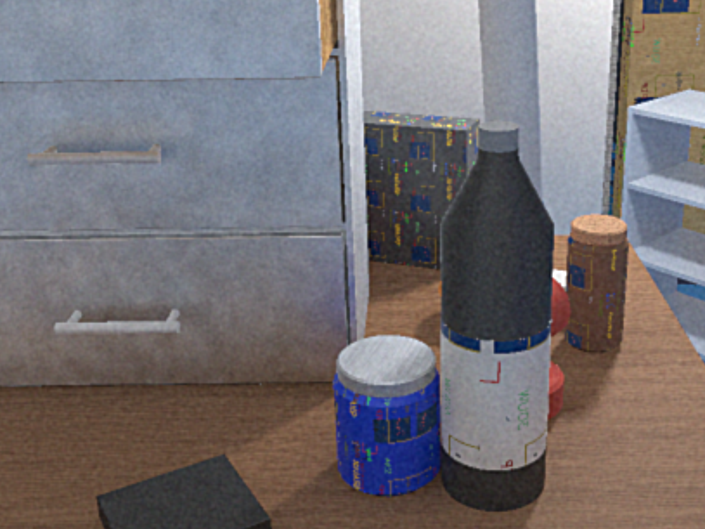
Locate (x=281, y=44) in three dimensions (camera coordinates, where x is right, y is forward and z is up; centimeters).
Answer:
(-5.3, 70.9, 16.6)

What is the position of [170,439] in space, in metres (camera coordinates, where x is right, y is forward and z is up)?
(-0.166, 0.894, -0.160)

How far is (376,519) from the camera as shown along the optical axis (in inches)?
30.45

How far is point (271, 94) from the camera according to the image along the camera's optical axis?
84.6cm

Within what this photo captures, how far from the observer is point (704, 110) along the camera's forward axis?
1.80 metres

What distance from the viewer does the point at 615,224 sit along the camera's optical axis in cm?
96.7

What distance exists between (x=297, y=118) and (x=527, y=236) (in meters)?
0.27

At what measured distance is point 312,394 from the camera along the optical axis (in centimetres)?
95.5

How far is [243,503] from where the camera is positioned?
765 mm

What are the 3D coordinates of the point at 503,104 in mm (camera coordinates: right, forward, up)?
(129, 793, 136)

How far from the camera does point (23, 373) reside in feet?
3.21

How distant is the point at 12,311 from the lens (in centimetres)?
94.9

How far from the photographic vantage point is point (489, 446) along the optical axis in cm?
75.0
